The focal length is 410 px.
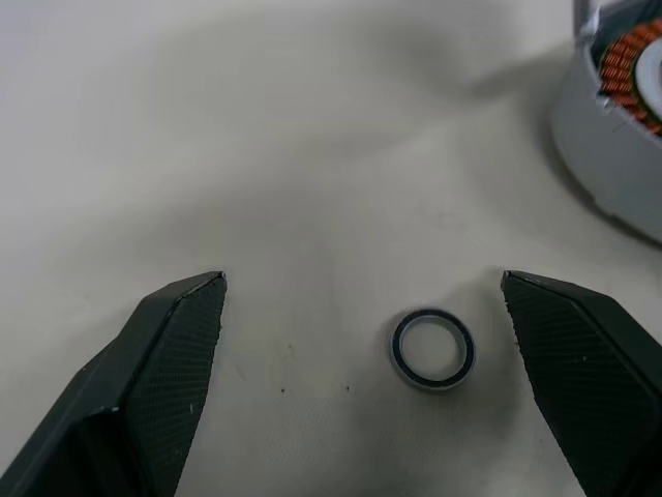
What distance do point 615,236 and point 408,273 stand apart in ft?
0.197

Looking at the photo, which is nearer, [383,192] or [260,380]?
[260,380]

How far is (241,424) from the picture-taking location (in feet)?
0.300

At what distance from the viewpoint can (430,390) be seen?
94 millimetres

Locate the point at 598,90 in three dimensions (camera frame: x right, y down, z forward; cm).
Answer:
(7.2, -4.3, 10.9)

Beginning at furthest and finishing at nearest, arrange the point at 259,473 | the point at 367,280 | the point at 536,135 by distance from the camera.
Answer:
the point at 536,135 > the point at 367,280 > the point at 259,473

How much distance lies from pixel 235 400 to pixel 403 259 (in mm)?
55

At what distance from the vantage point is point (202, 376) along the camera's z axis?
8.5 cm

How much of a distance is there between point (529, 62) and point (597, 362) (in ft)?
0.394

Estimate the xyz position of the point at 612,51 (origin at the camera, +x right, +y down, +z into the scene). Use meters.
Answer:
(0.084, -0.059, 0.119)

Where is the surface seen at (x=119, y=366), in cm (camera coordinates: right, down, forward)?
(-3.1, 1.7, 6.0)

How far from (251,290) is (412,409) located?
4.9 centimetres

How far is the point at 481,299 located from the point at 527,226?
0.028 metres

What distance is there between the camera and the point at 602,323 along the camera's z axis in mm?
68

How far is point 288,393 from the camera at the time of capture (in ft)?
0.311

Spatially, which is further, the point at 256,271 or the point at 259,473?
the point at 256,271

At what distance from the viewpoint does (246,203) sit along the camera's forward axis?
121mm

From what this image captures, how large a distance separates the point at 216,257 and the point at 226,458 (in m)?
0.050

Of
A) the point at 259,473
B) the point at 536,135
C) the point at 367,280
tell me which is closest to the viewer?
the point at 259,473

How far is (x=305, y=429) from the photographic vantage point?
0.299 feet

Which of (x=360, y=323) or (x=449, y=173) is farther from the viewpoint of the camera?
(x=449, y=173)

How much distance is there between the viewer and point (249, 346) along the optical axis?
10.0 cm

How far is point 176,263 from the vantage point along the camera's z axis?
0.363 feet
